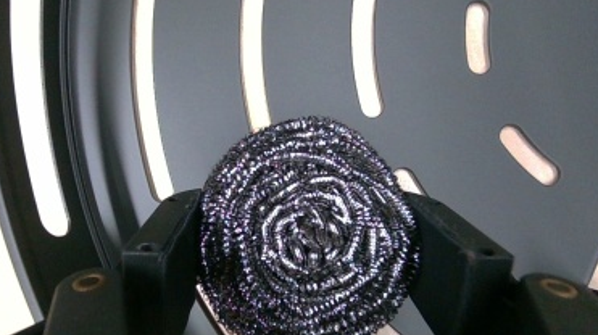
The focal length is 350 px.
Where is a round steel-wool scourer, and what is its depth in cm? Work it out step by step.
Pixel: (310, 247)
Opposite edges: (202, 237), (413, 237)
Apparent size = 413 − 202 = 211 px
Physical size ≈ 4.6 cm
Distance = focal length × physical size / apparent size = 350 × 4.6 / 211 = 7.6 cm
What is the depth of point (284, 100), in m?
0.128
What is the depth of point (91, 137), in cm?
12.7
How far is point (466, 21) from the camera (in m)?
0.125
